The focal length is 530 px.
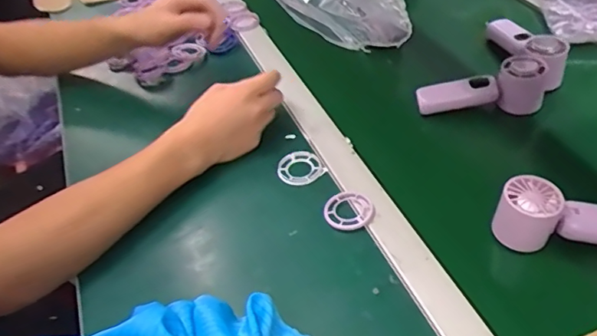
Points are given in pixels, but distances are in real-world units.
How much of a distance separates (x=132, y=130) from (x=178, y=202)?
190mm

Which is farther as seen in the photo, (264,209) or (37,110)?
(37,110)

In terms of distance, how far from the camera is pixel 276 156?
64.2 centimetres

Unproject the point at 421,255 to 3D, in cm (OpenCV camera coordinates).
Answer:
(12.6, 8.9, 54.1)

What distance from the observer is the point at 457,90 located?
66.4cm

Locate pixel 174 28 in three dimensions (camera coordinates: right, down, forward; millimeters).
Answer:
(-157, -176, 670)

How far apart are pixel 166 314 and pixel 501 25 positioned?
2.216 ft

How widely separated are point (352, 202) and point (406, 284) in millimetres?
113

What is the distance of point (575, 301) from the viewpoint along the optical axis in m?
0.524

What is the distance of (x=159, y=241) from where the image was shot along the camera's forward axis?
0.566 metres

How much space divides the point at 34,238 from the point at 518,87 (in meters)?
0.563

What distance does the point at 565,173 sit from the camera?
1.185 meters

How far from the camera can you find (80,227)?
0.522 metres

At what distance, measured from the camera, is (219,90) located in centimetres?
61.7

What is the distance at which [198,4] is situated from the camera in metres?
0.660

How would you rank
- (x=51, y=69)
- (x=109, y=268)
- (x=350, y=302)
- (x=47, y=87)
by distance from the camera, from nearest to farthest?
1. (x=350, y=302)
2. (x=109, y=268)
3. (x=51, y=69)
4. (x=47, y=87)

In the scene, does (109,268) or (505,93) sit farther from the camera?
(505,93)

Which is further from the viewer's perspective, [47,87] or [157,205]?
[47,87]

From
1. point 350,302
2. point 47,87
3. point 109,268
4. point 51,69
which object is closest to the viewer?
point 350,302

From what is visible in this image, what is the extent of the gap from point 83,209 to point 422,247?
1.126 feet

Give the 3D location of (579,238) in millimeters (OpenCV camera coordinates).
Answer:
(269, 68, 504)

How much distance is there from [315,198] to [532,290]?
0.803 feet
